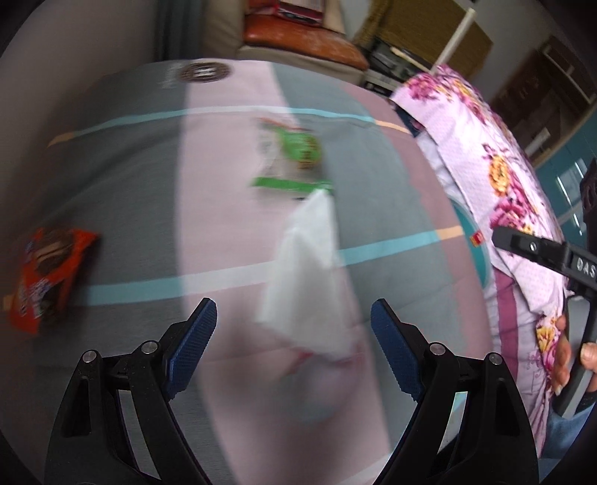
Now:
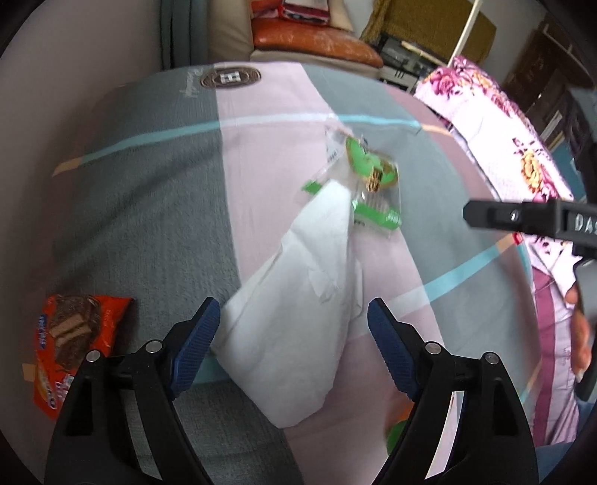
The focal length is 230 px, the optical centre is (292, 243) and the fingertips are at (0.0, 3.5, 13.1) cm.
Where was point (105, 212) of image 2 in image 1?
[86, 174]
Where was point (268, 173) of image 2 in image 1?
[215, 151]
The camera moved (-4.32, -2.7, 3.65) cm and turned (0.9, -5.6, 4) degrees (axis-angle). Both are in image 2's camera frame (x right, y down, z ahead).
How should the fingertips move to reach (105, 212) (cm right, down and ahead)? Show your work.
In image 1: (86, 174)
Lens distortion: too large to triangulate
Depth: about 13.2 cm
Right of the camera: about -14.4 cm
Down from the camera: about -2.3 cm
Offset = (right, down, depth) - fingertips = (-14.4, -2.3, 13.2) - (0.0, 3.5, 13.1) = (-14.4, -5.8, 0.1) cm
Would closing now pinch that exact spot? no
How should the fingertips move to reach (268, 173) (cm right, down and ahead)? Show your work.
In image 1: (215, 151)
Lens distortion: too large to triangulate
Depth: about 17.6 cm
Right of the camera: about -1.9 cm
Down from the camera: about -5.5 cm
Offset = (right, down, depth) - fingertips = (-1.9, -5.5, 17.6) - (0.0, 3.5, 13.1) = (-1.9, -9.0, 4.5) cm
Would closing now pinch that exact spot? no
